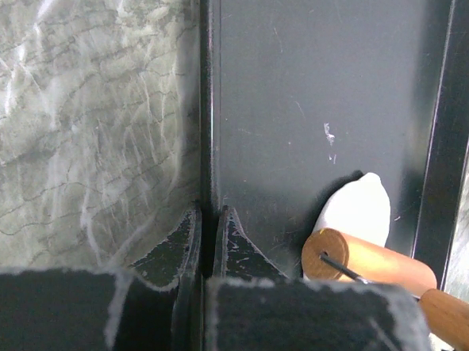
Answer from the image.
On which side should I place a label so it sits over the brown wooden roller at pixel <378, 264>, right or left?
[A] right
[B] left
[A]

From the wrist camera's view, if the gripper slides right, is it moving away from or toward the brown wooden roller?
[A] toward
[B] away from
[A]

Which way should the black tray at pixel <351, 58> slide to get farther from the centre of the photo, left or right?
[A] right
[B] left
[A]

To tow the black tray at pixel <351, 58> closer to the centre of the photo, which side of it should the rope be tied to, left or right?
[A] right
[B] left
[B]

